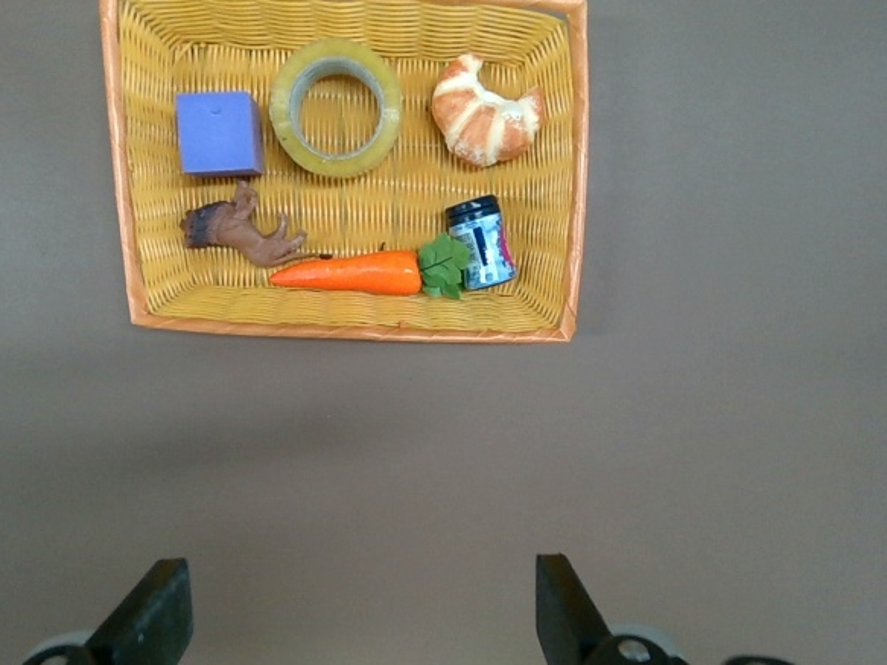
Question: Measure how far the tape at 327,58 is from the gripper's fingertips. Measure in centimeters.
Answer: 44.9

Question: Give the straight-line distance between the croissant at 489,128 and the tool tip. Measure in centimeters.
Answer: 43.0

